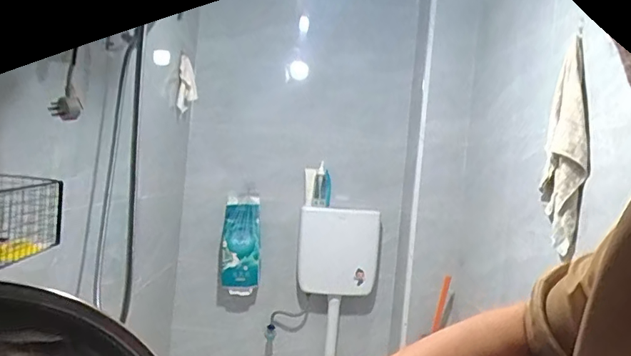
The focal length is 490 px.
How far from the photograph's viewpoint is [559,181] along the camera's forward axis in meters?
1.252

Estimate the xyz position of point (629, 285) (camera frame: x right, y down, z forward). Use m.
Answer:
(0.160, 0.055, 0.251)

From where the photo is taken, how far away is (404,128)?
237.4 cm

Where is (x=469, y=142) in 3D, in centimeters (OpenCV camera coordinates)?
(63.5, -14.6, 203.7)

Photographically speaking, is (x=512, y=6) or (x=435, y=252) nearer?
(x=512, y=6)

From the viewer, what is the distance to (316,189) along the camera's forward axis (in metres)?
2.246

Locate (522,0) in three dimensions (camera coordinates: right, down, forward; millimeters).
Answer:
(753, -644, 1792)

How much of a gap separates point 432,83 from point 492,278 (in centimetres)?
80.2

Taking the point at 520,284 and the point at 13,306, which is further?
the point at 520,284

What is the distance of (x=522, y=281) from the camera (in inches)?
59.69

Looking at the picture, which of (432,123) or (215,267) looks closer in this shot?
(432,123)

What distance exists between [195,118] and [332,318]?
1.069 m

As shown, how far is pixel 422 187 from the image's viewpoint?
2.041m

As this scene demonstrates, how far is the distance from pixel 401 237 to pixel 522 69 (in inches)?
36.63

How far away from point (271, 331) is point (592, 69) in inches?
63.78

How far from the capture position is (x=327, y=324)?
7.223 feet

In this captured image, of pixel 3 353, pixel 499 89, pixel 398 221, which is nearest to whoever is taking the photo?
pixel 3 353

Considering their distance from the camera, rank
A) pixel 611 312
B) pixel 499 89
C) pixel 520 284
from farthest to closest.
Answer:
pixel 499 89 → pixel 520 284 → pixel 611 312

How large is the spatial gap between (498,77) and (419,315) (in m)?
0.981

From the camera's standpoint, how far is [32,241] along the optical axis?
61.0cm

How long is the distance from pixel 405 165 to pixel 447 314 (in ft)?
2.402

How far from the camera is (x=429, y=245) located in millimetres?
2043

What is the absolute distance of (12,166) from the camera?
0.935 m
